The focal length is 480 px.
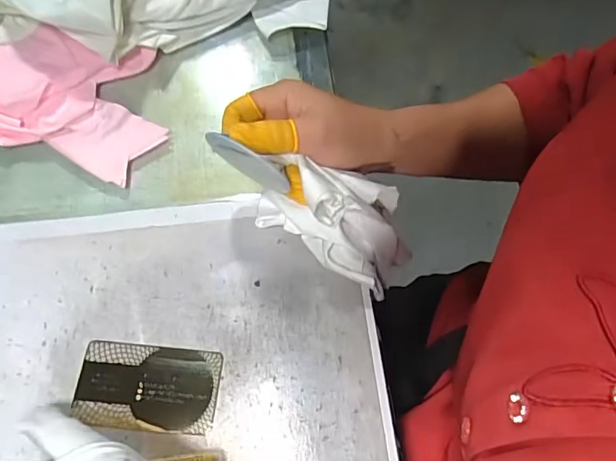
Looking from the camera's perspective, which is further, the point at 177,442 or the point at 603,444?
the point at 177,442

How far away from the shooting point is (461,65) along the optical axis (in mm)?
1352

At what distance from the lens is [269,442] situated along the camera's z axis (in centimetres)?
29.3

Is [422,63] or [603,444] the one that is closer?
[603,444]

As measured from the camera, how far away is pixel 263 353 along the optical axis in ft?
1.026

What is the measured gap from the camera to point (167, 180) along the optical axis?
0.364 meters

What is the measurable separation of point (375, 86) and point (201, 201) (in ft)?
3.698

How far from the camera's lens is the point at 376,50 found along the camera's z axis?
154.2cm

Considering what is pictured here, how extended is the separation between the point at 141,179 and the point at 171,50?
11.8 cm

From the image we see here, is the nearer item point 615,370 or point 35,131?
point 615,370

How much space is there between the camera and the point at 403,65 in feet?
4.444

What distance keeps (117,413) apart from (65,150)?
19.3 centimetres

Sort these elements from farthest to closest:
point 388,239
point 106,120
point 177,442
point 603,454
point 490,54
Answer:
point 490,54 → point 106,120 → point 388,239 → point 177,442 → point 603,454

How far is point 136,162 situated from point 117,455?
8.37 inches

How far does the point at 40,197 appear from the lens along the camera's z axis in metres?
0.359

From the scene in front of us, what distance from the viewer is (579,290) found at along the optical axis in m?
0.185

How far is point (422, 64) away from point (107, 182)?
1191 millimetres

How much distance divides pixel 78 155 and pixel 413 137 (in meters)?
0.245

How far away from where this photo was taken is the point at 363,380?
30.7cm

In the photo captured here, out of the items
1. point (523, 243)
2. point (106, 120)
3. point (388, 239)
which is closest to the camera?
point (523, 243)

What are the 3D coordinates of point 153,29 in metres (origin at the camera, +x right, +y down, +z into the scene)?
(-0.126, -0.165, 0.394)

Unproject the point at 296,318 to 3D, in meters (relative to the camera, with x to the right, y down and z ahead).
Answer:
(-0.007, 0.058, 0.320)

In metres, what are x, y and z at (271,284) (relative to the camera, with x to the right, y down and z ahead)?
(-0.024, 0.037, 0.328)
